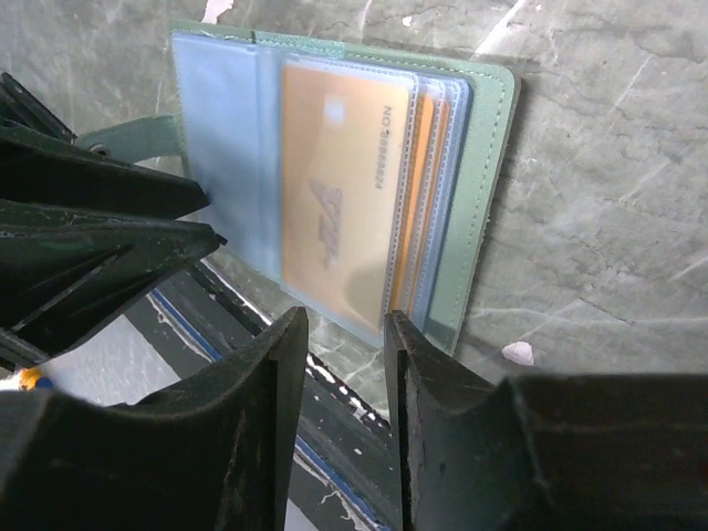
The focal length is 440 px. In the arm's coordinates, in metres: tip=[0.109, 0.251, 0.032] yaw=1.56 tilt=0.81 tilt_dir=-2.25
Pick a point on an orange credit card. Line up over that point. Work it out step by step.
Orange credit card: pixel (343, 138)
Going straight down, the gripper lands at: (375, 297)
Offset right in the image ≈ -0.013 m
Offset up in the image ≈ 0.055 m
Image right, in the arm's axes = (cos(yaw), sin(yaw)) = (cos(1.56), sin(1.56)) = (0.011, 1.000)
Image up, in the arm's axes = (-sin(yaw), cos(yaw)) = (-1.000, 0.011)
Move = offset right × image right + offset up × image up = -0.013 × (0.011, 1.000) + 0.055 × (-1.000, 0.011) = (-0.055, -0.012) m
Target = tip + move = (0.109, 0.251) + (-0.055, -0.012) = (0.054, 0.239) m
Distance to move = √((-0.055)² + (-0.012)²) = 0.056 m
Lined up before the move (within 0.02 m)? 0.056 ≥ 0.02, so no
